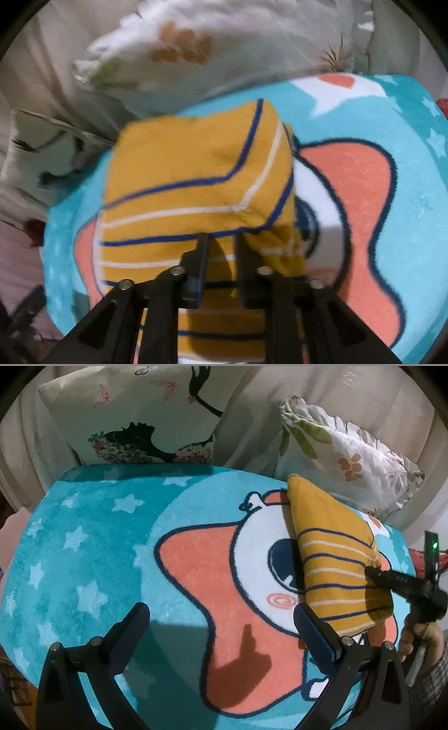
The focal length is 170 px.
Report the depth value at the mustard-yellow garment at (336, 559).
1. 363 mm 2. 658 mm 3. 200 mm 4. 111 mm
3.
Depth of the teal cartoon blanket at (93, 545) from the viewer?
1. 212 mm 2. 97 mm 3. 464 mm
1.
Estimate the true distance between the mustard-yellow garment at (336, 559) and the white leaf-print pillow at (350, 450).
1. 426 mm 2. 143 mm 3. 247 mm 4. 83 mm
3.
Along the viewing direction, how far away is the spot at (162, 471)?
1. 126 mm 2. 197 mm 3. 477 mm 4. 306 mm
4.
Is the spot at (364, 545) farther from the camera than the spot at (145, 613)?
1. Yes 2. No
1.
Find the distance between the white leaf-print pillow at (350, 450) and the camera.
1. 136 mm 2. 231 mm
2.
